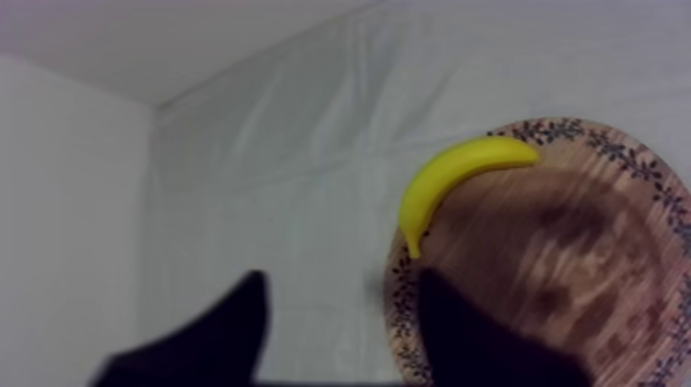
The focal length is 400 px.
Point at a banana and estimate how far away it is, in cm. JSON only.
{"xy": [453, 175], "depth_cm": 34.9}
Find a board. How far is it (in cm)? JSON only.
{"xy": [556, 248], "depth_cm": 31.7}
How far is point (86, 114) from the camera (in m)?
0.594
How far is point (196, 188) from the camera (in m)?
0.589
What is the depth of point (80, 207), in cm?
58.4
